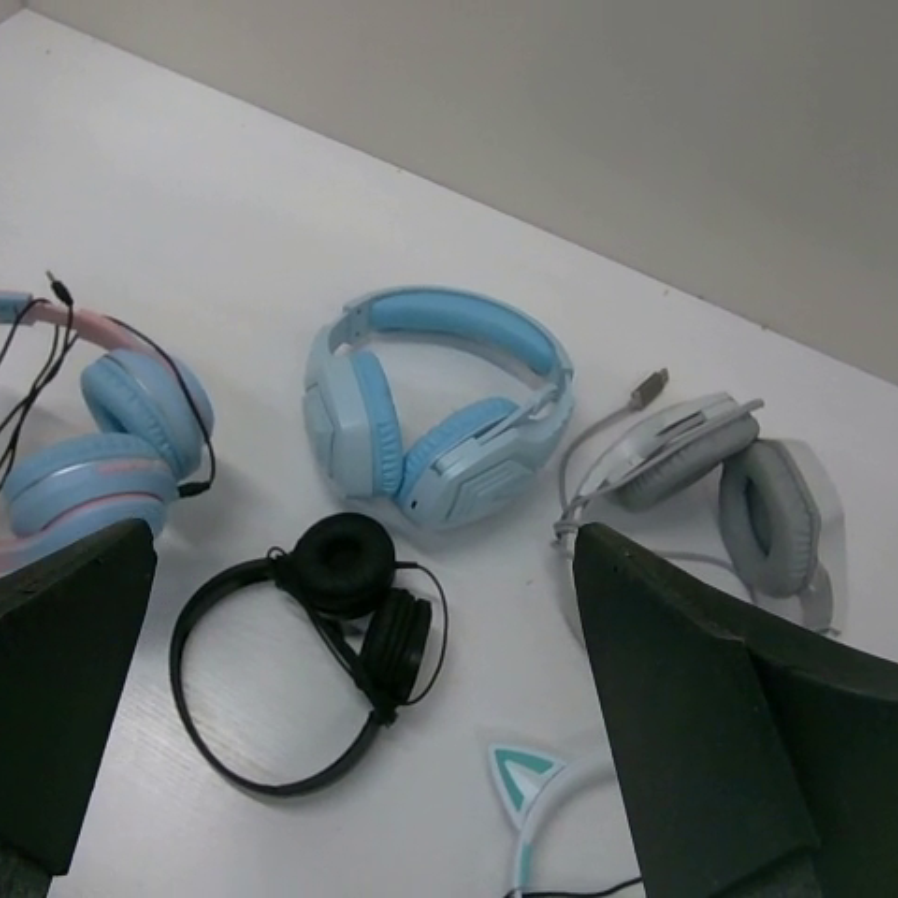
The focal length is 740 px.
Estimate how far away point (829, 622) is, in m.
0.479
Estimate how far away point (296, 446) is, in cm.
56.5
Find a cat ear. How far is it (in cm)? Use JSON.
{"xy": [519, 771], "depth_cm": 44.4}
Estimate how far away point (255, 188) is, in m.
0.705
